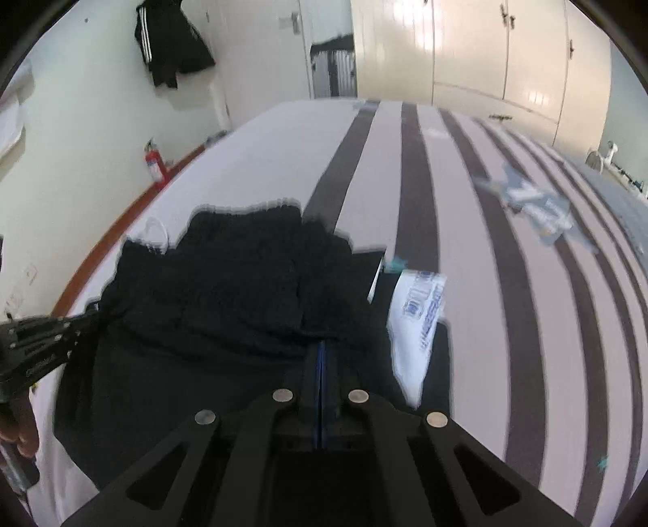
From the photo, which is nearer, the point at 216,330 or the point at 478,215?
the point at 216,330

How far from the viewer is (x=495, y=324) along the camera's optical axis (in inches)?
6.36

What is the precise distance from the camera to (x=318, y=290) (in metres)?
0.152

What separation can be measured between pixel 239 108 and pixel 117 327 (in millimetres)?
2043

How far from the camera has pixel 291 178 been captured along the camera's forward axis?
313 mm

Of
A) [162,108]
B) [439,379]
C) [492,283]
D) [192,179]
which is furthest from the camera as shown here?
[162,108]

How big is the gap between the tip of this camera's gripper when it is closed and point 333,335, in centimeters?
0.7

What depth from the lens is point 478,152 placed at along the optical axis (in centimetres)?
34.7

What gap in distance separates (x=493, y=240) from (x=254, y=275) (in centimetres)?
22.9

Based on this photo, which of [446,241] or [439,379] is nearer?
[439,379]

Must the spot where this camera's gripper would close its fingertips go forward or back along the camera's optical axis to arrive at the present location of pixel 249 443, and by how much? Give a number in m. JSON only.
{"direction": "back", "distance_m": 0.076}

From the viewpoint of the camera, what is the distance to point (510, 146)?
380 mm

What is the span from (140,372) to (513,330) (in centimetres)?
28.7

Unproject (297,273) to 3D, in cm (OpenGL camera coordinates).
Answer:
(-1.9, 0.2, -16.1)

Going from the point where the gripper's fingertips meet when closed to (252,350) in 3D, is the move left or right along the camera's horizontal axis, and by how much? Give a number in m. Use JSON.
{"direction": "left", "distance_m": 0.044}

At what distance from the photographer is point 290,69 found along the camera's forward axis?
49.29 inches

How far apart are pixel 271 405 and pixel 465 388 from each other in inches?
5.22

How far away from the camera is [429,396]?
0.125m

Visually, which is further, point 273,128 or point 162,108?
point 162,108

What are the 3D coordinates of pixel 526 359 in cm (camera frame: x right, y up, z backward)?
(15.3, -6.4, -13.8)

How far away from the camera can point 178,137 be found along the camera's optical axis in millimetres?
1332

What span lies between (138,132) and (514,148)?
1.796 meters

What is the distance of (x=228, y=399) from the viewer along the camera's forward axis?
4.92 inches

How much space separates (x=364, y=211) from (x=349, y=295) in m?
0.136

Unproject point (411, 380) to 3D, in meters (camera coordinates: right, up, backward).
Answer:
(0.047, -0.058, -0.124)

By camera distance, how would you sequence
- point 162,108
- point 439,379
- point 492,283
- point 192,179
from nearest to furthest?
point 439,379, point 492,283, point 192,179, point 162,108

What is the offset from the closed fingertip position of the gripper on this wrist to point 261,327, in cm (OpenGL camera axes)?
(-3.9, 0.6, -1.1)
